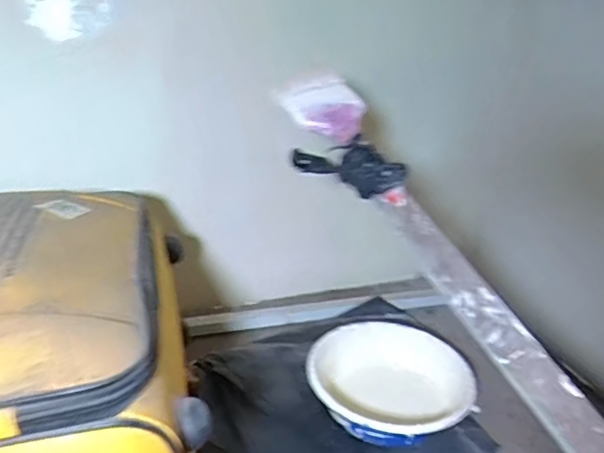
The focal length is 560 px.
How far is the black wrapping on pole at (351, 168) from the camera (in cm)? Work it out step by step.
Edge pixels: (295, 148), (391, 189)
Physical span ≈ 9.9 cm
Span in the image = sqrt((391 - 295)^2 + (189 - 148)^2) = 104 px
Distance from the camera = focal length * physical span / span in the image = 560 * 9.9 / 104 = 53.3 cm
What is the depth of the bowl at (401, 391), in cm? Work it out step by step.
Edge pixels: (308, 383), (477, 383)
Physical span ≈ 21.7 cm
Span in the image = 477 - 308 = 169 px
Distance from the camera = focal length * physical span / span in the image = 560 * 21.7 / 169 = 71.9 cm
